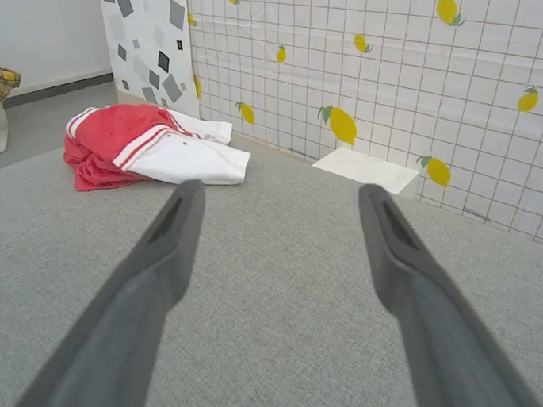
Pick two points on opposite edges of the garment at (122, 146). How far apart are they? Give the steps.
Actual span ≈ 21.3 cm
Opposite edges: (64, 149), (228, 142)
Span in the image = sqrt((228 - 64)^2 + (149 - 142)^2) = 164 px
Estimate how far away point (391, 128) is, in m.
0.928
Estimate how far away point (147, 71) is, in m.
1.488
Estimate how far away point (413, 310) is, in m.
0.073
